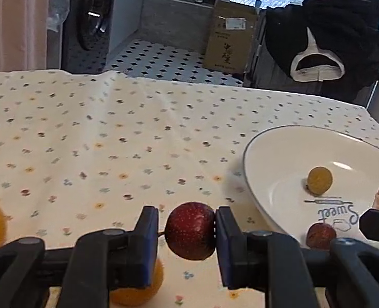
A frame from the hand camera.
i need the depth for the plate at column 297, row 151
(Unit: cm) Maybe 39.0 cm.
The spot at pixel column 356, row 184 and the spot at pixel column 89, row 81: which of them is farther from the lens? The spot at pixel column 89, row 81 sits farther back.
Measure the straight-line distance from the plate at column 297, row 151 to the spot at pixel column 295, row 156. (Unit: cm) Just about 0.5 cm.
